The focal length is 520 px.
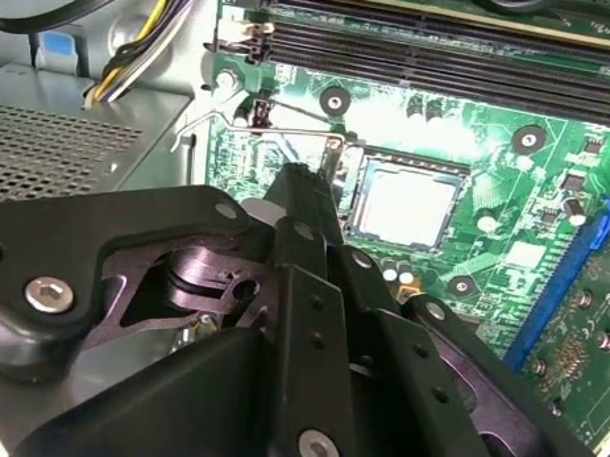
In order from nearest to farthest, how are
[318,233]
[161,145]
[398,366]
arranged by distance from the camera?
[398,366] < [318,233] < [161,145]

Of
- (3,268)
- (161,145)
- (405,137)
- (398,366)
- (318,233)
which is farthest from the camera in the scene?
(405,137)

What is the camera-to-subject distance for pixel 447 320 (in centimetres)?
12.0

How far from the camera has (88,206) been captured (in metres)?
0.090

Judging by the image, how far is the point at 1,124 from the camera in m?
0.176

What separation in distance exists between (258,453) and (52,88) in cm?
19.3

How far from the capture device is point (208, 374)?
76 millimetres

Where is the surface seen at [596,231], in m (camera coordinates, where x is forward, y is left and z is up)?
(0.210, -0.112, -0.001)

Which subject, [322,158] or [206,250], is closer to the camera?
[206,250]

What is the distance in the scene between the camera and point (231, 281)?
0.378 feet

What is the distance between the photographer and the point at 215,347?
0.272 feet

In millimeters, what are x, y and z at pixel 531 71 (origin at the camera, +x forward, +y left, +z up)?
(188, -79, 55)

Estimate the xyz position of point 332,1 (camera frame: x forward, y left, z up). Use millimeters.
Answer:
(181, -9, 78)

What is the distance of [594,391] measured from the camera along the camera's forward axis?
0.196 m

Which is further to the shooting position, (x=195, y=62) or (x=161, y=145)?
(x=195, y=62)

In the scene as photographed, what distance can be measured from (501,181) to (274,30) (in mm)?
108

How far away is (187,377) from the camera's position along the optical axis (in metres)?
0.074

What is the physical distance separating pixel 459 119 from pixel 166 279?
139 millimetres

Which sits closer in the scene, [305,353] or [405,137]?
[305,353]

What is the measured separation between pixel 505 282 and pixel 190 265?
0.178m

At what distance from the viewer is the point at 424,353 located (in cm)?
9.7

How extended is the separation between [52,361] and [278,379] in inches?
1.22
